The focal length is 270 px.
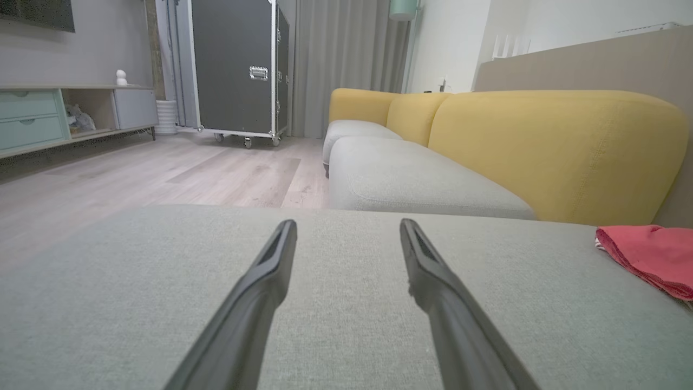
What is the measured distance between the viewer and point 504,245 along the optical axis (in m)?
0.390

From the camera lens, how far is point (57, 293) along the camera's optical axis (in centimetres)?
23.7

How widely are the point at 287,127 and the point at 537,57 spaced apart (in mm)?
2805

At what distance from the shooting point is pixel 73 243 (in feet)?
1.062

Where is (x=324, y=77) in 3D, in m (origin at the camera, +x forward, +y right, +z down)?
(3.405, -0.283, -1.664)

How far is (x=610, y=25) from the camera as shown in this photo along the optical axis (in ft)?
3.659

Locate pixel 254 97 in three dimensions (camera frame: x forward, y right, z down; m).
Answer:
(2.407, -0.840, -0.994)

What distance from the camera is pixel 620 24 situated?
1068mm

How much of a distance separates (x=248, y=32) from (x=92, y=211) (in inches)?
73.36

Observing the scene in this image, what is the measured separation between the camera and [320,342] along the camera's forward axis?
8.47 inches

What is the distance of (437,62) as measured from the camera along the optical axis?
2386 mm

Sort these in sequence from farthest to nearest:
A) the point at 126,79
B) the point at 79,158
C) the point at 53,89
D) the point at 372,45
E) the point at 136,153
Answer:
the point at 372,45 → the point at 126,79 → the point at 136,153 → the point at 79,158 → the point at 53,89

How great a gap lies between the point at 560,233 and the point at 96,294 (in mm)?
671

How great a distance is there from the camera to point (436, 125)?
161.0cm

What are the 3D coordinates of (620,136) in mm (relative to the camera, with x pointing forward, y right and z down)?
(612, 669, -171)

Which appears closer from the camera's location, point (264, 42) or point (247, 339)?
point (247, 339)

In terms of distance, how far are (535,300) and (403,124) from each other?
2.086 meters

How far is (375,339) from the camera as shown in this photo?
0.221 metres

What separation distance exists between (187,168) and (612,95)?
2.147 meters

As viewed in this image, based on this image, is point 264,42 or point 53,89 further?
point 264,42

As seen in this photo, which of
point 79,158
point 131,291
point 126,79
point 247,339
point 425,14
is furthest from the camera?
point 425,14

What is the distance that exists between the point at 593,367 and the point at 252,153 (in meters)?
2.569
